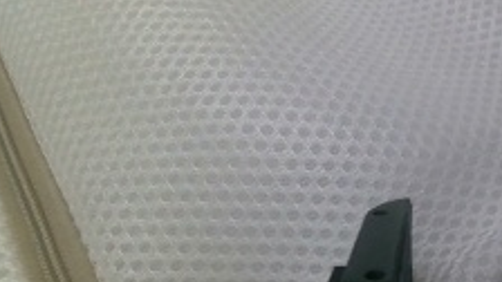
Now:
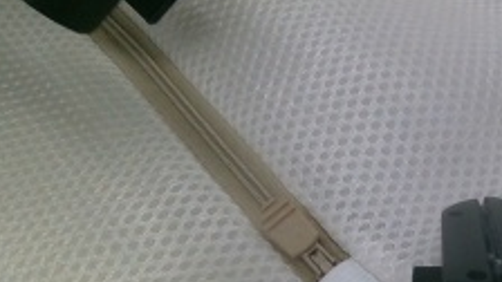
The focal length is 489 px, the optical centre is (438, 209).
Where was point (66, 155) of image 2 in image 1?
out of view
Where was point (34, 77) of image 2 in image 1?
out of view
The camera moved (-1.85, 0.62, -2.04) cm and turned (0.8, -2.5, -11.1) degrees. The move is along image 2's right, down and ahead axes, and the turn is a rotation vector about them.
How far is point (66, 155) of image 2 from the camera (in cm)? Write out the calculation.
In image 1: out of view, so can't triangulate
Depth ≈ 13.0 cm
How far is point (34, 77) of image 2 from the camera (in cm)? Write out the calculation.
In image 1: out of view, so can't triangulate
Depth ≈ 14.6 cm
